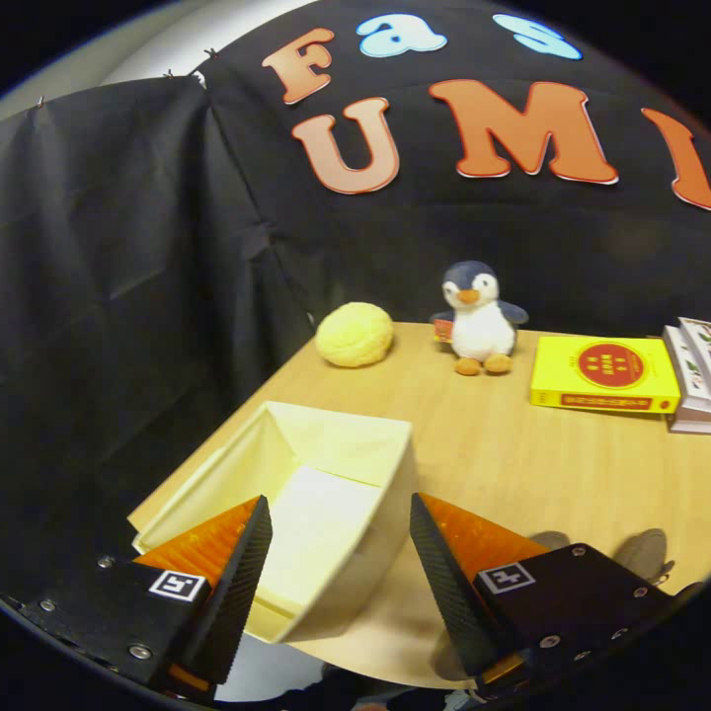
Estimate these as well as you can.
Q: Need the farther of the yellow book and the plush penguin from the camera. Answer in a sentence.
A: The plush penguin is the farther one.
Q: How much is the width of the yellow fluffy ball? Tell me briefly.
A: Roughly 169 mm.
Q: Can you see whether the cream storage box or the yellow fluffy ball is farther from the camera? Answer in a sentence.
A: It would be the yellow fluffy ball.
